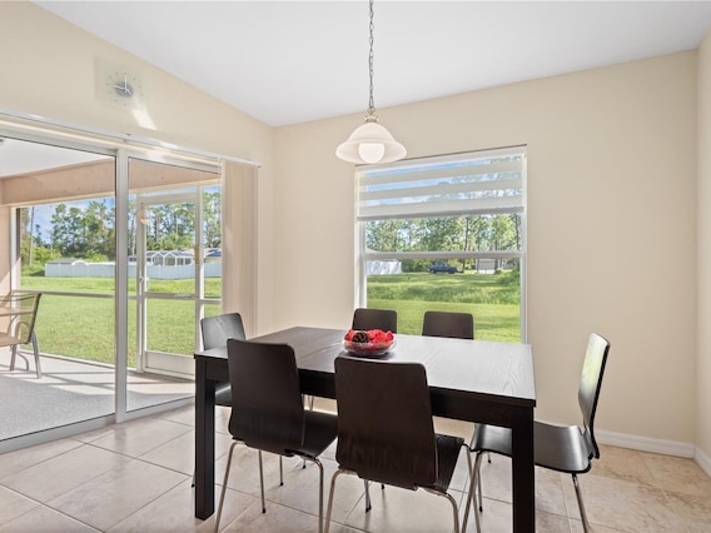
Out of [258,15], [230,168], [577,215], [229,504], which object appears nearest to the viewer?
[229,504]

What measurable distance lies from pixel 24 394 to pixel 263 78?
3006 mm

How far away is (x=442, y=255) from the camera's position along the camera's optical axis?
11.5 ft

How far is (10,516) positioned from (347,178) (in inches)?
129

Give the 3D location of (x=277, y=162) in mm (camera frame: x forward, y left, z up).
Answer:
(4218, 843, 1124)

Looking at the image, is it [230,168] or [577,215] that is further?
[230,168]

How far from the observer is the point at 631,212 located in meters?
2.79

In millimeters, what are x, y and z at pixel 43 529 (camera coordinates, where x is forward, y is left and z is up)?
(1878, 1496, -1262)

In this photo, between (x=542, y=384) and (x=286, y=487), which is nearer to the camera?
(x=286, y=487)

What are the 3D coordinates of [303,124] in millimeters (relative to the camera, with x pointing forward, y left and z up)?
(4049, 537, 1468)

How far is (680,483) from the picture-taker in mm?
2324

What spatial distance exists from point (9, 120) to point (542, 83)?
12.3 feet

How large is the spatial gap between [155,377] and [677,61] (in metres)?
4.79

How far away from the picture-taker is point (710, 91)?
2433mm

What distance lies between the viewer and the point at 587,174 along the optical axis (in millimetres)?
2911

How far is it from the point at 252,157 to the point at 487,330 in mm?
2829

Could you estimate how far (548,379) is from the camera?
3.04 metres

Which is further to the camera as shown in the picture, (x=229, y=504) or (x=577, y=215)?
(x=577, y=215)

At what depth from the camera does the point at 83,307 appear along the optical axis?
3122 mm

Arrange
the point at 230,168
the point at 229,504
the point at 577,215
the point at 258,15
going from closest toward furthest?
the point at 229,504 < the point at 258,15 < the point at 577,215 < the point at 230,168

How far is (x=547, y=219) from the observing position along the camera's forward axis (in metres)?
3.05

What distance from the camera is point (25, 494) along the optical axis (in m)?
2.15

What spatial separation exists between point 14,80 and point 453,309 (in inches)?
140
